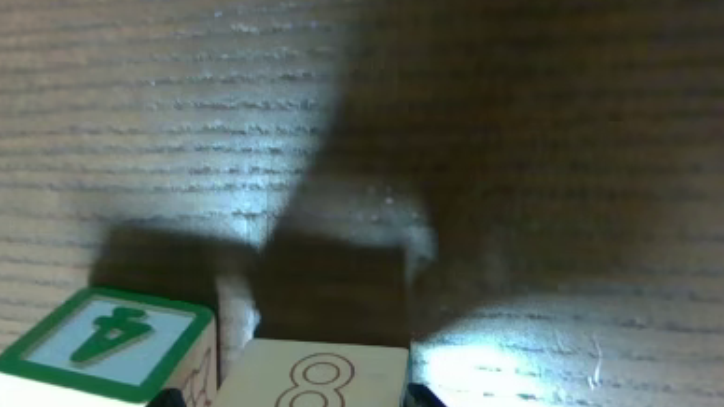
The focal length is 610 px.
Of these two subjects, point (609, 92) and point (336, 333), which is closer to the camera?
point (609, 92)

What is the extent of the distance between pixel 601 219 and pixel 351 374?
4.7 centimetres

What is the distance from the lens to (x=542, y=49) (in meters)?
0.09

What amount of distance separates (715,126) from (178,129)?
0.08m

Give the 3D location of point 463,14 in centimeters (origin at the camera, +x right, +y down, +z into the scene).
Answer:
(1.4, -2.7, 8.9)

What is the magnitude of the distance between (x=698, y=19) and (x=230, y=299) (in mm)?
85

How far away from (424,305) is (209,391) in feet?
0.14

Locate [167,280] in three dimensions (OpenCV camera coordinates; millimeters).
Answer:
(-38, 15, 113)

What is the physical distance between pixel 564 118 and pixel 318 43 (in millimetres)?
38

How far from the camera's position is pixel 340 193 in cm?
10.1

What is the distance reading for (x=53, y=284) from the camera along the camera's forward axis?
0.12 meters

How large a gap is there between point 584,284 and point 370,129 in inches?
1.64

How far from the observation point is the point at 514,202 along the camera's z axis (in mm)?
97

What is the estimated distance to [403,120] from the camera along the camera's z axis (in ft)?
0.31

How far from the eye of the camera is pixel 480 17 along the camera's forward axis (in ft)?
0.29

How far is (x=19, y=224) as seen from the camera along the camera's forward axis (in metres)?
0.11

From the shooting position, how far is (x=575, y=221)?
0.10m

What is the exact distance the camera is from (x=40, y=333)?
100 millimetres

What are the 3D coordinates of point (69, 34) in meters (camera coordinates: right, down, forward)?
(-0.050, -0.029, 0.099)
